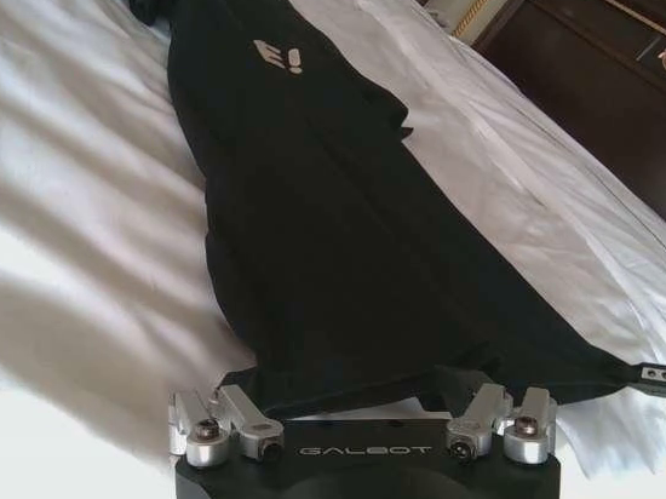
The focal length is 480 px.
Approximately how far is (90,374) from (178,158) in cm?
15.4

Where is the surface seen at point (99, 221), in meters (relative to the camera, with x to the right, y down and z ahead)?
(-0.104, -0.013, 0.211)

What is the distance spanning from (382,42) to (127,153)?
1014 millimetres

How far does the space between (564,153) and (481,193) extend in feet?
1.50

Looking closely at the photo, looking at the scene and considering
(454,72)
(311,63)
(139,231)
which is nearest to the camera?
(139,231)

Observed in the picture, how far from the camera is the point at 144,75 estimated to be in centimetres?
33.6

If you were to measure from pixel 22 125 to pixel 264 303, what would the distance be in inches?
5.60

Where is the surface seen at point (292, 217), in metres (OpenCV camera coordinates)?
(-0.025, -0.020, 0.295)

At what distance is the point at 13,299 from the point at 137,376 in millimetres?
51

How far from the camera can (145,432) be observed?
162mm

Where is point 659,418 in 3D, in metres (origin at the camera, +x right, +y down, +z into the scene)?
(0.351, 0.182, 0.507)

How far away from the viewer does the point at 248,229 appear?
0.27 m

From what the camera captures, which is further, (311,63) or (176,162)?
(311,63)

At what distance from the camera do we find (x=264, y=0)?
0.65m

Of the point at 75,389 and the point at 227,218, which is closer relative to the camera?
the point at 75,389

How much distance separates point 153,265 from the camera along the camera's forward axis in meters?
0.21

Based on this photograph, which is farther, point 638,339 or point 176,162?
point 638,339

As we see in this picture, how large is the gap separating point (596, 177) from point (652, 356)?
496 millimetres

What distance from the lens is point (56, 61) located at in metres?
0.28

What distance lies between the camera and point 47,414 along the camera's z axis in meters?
0.15

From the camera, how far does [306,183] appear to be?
12.85 inches

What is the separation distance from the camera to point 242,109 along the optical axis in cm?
35.3

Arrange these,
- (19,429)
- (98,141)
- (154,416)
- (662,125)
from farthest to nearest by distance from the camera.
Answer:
(662,125) > (98,141) > (154,416) > (19,429)
